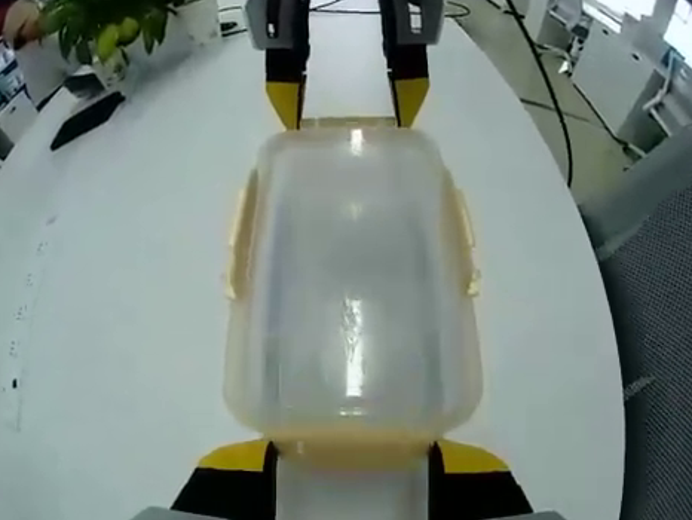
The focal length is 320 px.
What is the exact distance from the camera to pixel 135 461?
5.95 inches

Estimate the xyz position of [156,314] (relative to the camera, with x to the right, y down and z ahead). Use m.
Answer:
(-0.144, 0.037, 0.205)

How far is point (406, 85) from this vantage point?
16.3 cm

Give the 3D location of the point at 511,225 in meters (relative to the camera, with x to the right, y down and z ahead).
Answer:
(0.136, -0.032, 0.234)

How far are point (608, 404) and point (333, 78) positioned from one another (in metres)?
0.440

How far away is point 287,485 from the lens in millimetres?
149

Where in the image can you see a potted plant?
[131,6]

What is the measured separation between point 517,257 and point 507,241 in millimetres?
16

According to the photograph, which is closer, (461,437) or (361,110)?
(461,437)

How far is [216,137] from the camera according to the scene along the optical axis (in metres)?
0.299

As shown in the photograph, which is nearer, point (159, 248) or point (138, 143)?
point (159, 248)

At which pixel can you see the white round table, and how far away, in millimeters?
[107, 317], 205 millimeters

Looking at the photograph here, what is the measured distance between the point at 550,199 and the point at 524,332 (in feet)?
0.463

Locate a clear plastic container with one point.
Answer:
(354, 280)

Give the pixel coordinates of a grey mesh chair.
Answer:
(686, 303)

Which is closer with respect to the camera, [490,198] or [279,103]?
[279,103]

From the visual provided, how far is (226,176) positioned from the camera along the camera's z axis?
0.878ft

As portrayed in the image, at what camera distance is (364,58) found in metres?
0.375

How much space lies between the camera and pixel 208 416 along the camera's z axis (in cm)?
17.0

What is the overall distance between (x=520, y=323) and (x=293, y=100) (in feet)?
0.690

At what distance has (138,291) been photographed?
0.705ft
